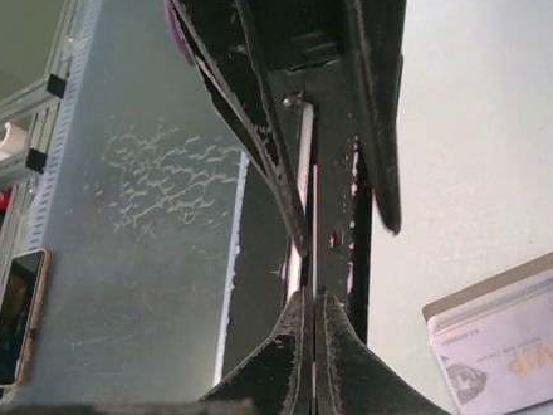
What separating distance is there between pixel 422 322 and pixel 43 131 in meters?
0.665

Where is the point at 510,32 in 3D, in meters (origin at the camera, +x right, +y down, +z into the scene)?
(0.175, -0.130, 0.399)

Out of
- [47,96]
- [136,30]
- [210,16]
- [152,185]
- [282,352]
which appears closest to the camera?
[282,352]

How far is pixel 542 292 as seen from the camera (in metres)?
0.293

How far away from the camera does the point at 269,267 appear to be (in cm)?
45.5

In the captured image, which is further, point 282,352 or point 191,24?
point 191,24

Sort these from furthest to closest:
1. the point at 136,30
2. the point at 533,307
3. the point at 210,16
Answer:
the point at 136,30 > the point at 533,307 > the point at 210,16

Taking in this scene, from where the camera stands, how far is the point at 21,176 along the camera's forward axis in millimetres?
798

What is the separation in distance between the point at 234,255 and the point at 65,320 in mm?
248

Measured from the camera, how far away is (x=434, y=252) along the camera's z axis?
0.372m

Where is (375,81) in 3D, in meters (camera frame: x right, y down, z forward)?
(0.029, -0.037, 0.161)

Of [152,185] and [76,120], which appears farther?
[76,120]

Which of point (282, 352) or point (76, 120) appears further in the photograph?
point (76, 120)

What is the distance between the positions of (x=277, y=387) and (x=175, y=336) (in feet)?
1.418

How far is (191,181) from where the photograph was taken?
1.852 feet

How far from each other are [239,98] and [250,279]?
31.3cm

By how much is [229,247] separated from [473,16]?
0.280m

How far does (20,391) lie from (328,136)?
1.486 feet

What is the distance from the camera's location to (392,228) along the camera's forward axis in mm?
179

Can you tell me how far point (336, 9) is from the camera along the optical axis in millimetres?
193

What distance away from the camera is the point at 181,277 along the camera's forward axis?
51.9 centimetres

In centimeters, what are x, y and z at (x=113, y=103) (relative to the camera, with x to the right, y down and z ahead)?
(-20.7, -13.2, 72.4)

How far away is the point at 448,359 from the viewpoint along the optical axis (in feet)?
1.029
